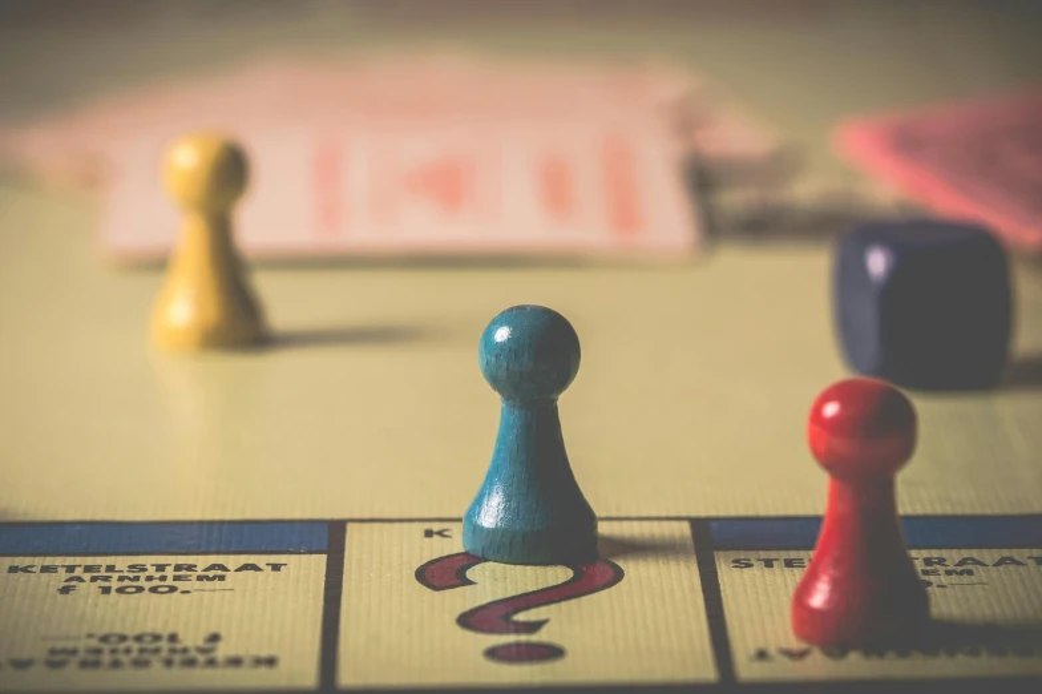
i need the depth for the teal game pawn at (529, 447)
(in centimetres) 21.2 cm
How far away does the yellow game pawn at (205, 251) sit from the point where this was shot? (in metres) 0.273 m
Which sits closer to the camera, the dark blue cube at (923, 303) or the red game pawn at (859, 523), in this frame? the red game pawn
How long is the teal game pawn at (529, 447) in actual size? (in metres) 0.024 m
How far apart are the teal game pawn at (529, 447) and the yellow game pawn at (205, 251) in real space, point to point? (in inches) 3.0 in
